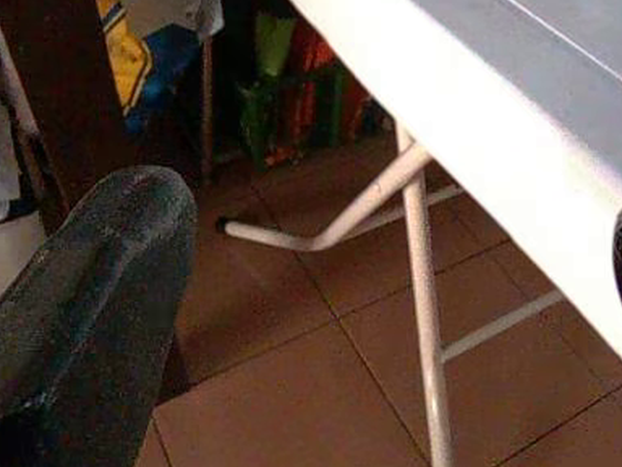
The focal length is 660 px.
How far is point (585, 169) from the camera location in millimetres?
159

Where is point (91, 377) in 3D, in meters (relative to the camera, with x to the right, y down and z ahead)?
(-0.022, 0.014, 0.069)

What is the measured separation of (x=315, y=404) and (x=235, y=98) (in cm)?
46.5

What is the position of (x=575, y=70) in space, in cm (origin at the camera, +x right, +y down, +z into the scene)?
(7.6, -4.6, 17.9)

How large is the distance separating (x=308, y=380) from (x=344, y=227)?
0.253 m

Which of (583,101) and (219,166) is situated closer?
(583,101)

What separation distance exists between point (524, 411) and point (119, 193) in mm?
907

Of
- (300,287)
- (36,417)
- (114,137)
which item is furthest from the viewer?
(300,287)

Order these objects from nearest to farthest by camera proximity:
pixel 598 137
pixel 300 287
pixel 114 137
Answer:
pixel 598 137 < pixel 114 137 < pixel 300 287

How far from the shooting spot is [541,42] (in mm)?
187

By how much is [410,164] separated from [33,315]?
0.523 m

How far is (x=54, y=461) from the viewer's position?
0.065 m

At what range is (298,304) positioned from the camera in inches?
39.05

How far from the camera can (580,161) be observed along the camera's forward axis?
6.29 inches

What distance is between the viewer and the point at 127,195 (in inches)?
3.54

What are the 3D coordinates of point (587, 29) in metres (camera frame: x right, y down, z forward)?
(0.085, -0.063, 0.192)

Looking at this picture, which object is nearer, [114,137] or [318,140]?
[114,137]

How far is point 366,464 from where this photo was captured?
860 millimetres

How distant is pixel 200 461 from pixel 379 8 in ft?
2.474

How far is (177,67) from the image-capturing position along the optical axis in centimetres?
80.6

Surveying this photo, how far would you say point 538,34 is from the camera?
0.624ft

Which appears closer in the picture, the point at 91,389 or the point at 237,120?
the point at 91,389

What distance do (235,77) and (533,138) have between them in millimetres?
832
